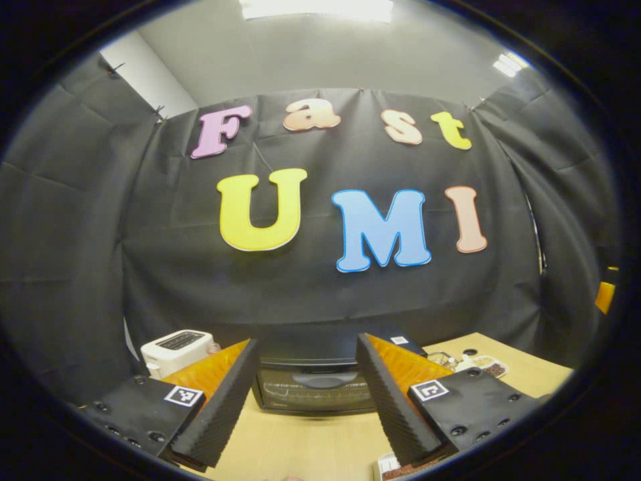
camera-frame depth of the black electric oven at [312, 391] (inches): 13.3
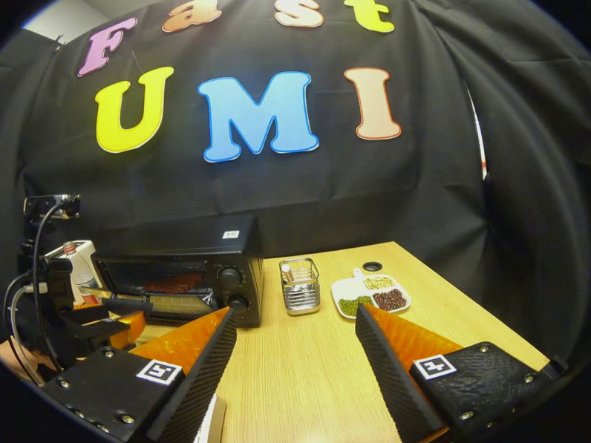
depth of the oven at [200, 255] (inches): 14.6
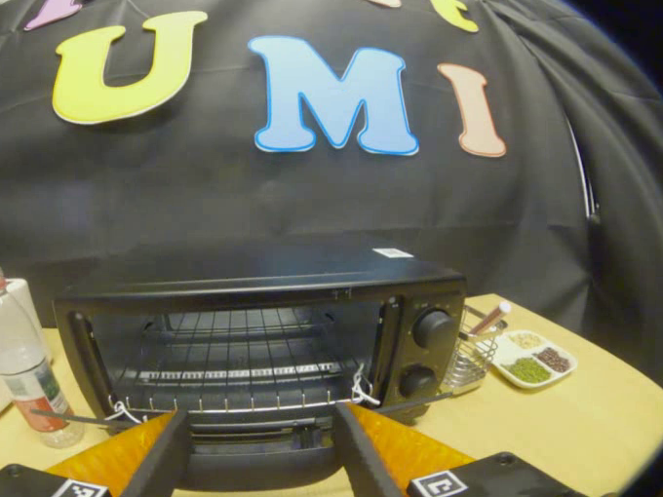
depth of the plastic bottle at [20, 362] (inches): 6.2
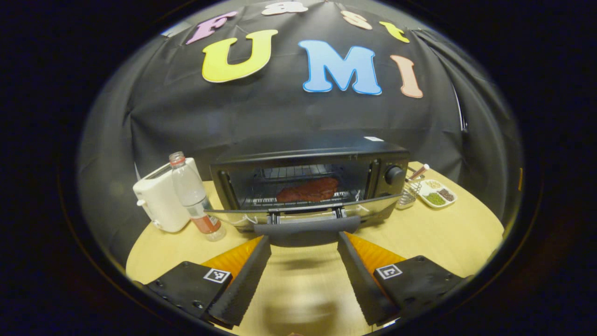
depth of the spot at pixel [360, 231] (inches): 11.7
